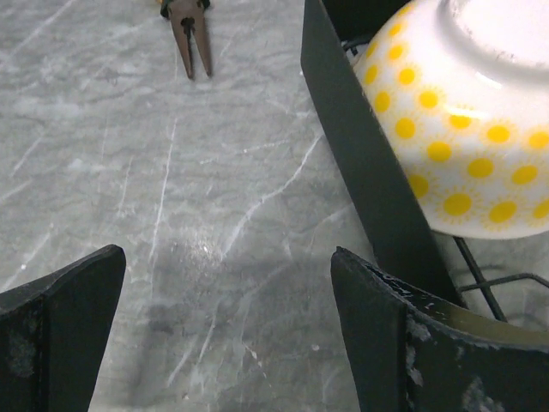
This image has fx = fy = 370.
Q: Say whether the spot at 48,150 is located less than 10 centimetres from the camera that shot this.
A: nope
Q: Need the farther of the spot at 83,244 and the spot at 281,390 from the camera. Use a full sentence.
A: Of the spot at 83,244 and the spot at 281,390, the one with the larger depth is the spot at 83,244.
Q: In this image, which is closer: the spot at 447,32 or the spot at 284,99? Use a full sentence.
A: Between the spot at 447,32 and the spot at 284,99, the lens is nearest to the spot at 447,32.
